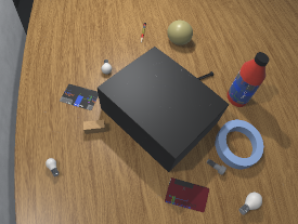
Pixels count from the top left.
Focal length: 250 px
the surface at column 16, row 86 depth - 100 cm.
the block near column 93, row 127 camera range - 53 cm.
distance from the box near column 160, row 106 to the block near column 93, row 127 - 15 cm.
